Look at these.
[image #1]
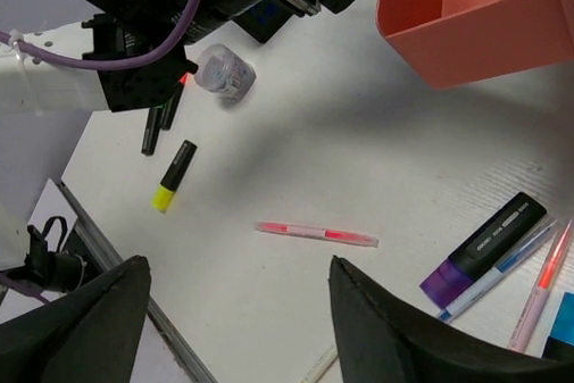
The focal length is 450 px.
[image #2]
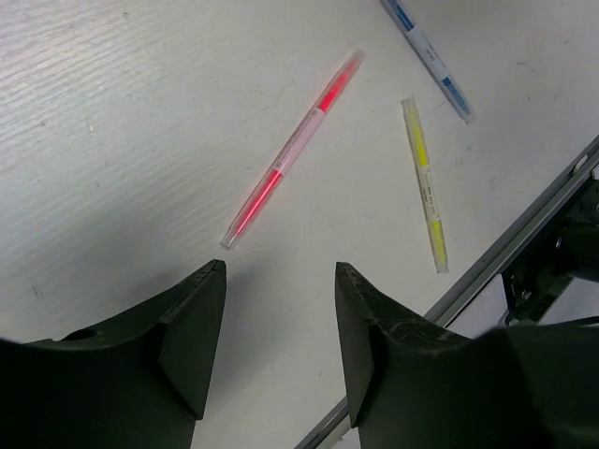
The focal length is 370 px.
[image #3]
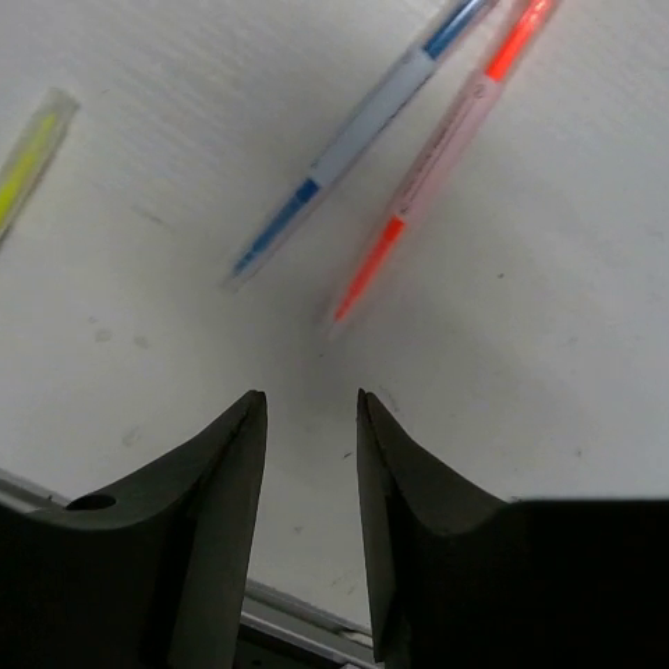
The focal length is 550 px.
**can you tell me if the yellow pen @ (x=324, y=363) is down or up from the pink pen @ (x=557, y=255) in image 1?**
down

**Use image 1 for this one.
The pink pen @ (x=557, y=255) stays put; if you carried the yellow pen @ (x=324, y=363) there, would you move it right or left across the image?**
right

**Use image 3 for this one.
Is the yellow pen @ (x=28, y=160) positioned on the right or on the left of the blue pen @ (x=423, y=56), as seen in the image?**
left

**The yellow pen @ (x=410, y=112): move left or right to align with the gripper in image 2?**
left

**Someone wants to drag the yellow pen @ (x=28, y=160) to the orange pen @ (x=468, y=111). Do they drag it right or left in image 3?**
right

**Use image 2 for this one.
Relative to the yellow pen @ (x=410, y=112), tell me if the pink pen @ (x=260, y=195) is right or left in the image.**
left

